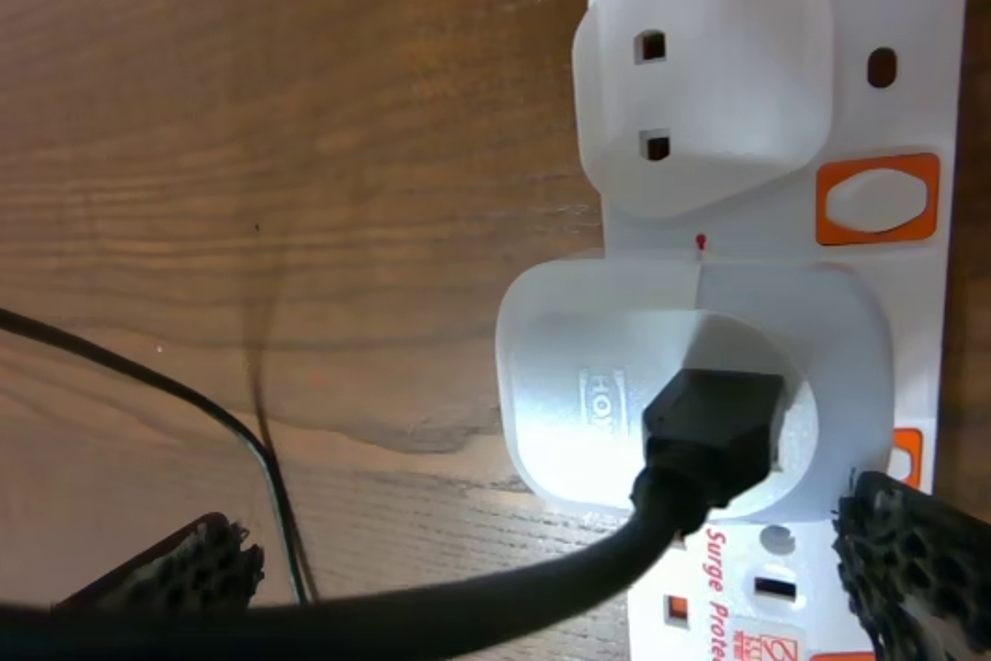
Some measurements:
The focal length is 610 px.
Q1. Along the approach vector, what's the offset from the TCP to the white adapter at 770,99? Answer in centimeters. Leave out the unit.
A1. 4.5

Q2. In this picture, the white adapter at 770,99 is left of the gripper or right?
A2. right

Q3. Using the camera on the wrist, should the hand be nudged up or down to point right at the white adapter at 770,99?
A3. up

